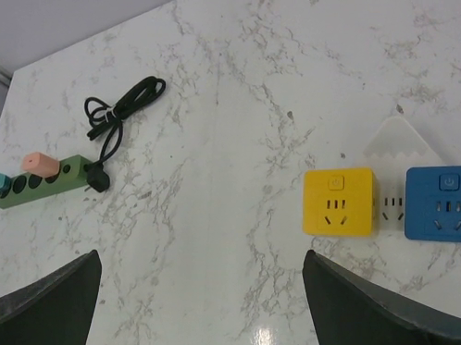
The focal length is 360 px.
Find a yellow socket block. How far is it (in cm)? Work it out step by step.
Position in the image: (339, 196)
Endpoints: (304, 201), (375, 201)
Apparent size = 375 − 304 = 71 px
True size ≈ 5.9 cm
Depth = focal length × true size / apparent size = 360 × 5.9 / 71 = 29.9 cm
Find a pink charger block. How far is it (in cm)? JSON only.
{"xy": [36, 164], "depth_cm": 58.3}
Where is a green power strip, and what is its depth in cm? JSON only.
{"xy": [28, 188], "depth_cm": 64.9}
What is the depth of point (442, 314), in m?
0.084
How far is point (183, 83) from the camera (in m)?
0.591
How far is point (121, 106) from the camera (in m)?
0.607
